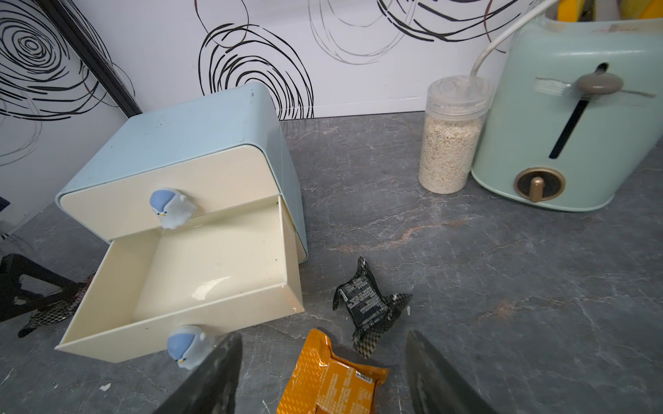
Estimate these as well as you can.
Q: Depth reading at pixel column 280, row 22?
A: Somewhere near 19.2 inches.
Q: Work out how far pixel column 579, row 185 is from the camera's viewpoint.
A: Depth: 8.9 inches.
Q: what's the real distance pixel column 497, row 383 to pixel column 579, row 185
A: About 7.6 inches, straight-line.
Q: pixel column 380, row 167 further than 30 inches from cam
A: no
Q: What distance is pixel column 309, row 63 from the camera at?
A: The camera is 20.6 inches from pixel column 309, row 63.
